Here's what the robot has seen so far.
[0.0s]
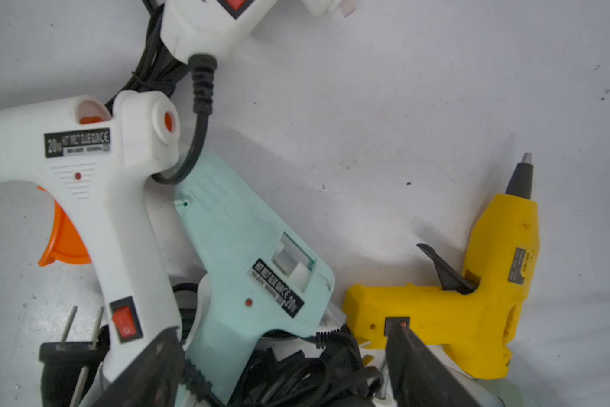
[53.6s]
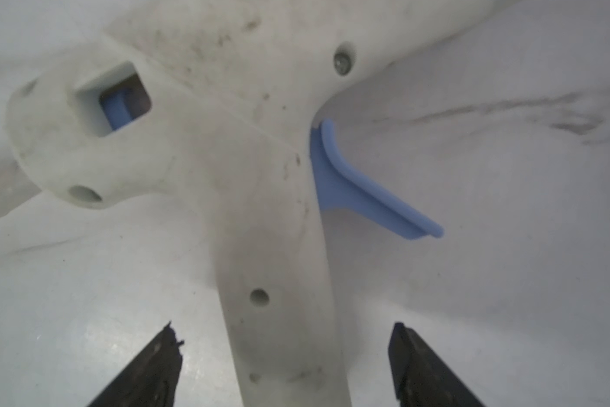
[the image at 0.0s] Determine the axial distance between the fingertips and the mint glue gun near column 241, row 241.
4.5 centimeters in the pointing direction.
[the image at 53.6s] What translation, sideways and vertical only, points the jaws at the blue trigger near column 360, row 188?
Slide 2.1 centimeters right and 4.7 centimeters up.
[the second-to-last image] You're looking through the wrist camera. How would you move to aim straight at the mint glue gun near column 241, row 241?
You'd go 2.2 centimeters left and 0.4 centimeters up.
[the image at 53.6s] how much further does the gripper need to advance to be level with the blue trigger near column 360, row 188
Roughly 1.4 centimeters ahead of the tips.
